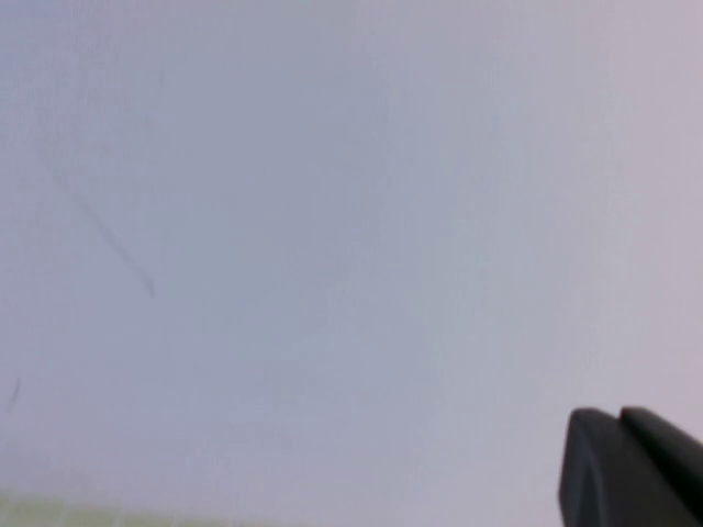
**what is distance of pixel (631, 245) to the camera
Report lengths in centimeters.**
55.2

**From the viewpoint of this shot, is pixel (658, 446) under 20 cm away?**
Yes

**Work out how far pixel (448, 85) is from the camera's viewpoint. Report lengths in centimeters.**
51.4

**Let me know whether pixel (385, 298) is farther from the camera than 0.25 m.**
Yes

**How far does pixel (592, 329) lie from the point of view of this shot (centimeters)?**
58.4

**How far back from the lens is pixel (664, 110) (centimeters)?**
51.8

